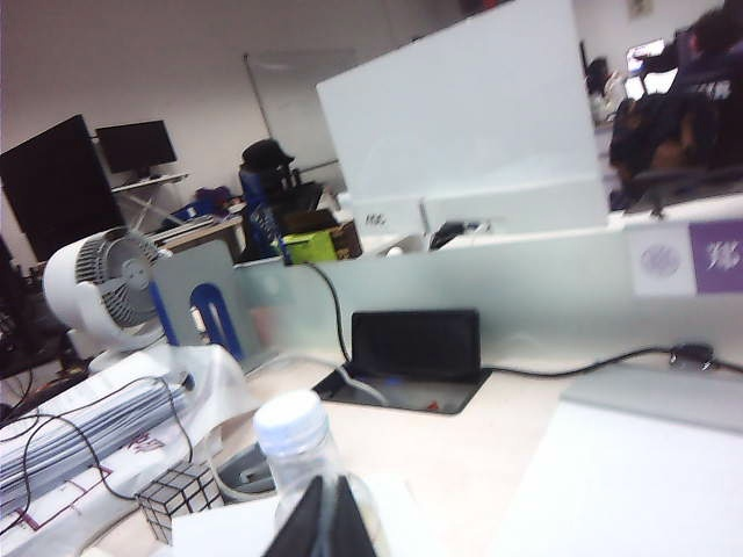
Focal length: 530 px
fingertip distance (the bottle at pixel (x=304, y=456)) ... 21.3 centimeters.
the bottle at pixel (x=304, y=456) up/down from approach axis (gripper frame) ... 15.9 centimeters down.
